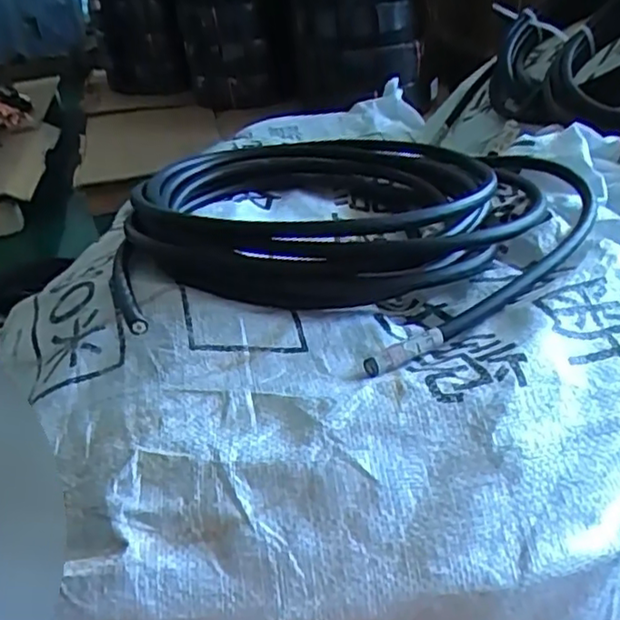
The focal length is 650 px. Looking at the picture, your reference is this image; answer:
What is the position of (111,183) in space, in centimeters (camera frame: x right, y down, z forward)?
(-47.7, -30.4, 155.1)

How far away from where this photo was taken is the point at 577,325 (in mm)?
367

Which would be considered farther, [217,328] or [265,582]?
[217,328]

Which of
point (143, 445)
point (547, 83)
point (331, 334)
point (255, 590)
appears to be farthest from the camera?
point (547, 83)

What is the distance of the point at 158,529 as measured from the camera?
0.317 meters

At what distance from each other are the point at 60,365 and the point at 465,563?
0.266 m

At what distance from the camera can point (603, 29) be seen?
74.5cm

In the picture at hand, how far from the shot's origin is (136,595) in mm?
304

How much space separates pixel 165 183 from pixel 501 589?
0.387m

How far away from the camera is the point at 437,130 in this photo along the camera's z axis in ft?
2.978

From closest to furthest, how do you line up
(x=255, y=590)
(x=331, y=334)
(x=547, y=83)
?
(x=255, y=590), (x=331, y=334), (x=547, y=83)

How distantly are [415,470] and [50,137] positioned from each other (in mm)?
1881

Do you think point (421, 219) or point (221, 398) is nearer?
point (221, 398)

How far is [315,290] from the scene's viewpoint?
397 mm

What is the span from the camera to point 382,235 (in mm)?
407

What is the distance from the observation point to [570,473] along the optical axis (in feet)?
1.054

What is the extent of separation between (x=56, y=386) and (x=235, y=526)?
0.158m

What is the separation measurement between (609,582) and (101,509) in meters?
0.258

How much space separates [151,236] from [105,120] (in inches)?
67.66

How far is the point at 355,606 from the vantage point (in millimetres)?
298

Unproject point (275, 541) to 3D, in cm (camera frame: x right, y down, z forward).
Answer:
(-1.7, 11.1, 30.9)

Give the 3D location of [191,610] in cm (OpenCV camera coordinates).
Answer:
(-5.6, 14.1, 30.4)

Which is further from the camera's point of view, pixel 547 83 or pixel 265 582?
pixel 547 83
